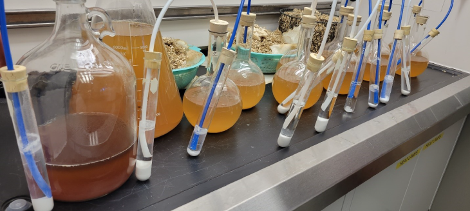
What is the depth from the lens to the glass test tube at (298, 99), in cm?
61.3
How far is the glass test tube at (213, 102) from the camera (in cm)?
54.2
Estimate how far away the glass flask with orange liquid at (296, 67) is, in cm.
78.0
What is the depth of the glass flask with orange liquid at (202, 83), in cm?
64.1
